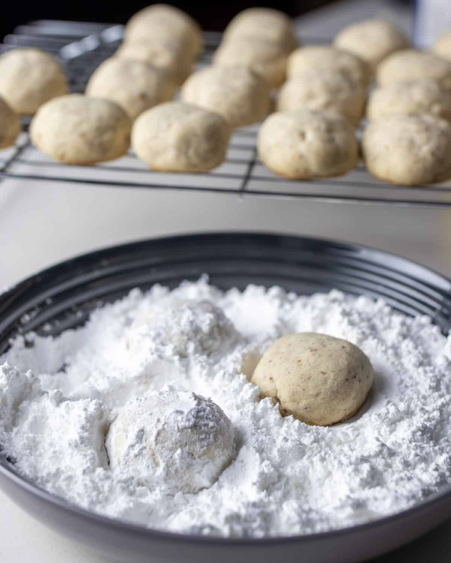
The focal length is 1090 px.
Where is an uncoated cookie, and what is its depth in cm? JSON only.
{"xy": [307, 144], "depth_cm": 42.8}
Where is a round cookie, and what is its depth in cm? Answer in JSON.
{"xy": [172, 440], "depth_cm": 30.8}
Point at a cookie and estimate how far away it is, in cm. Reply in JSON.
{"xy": [314, 377], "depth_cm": 33.4}
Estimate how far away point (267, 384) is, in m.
0.339
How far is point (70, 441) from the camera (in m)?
0.311
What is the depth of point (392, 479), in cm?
30.4
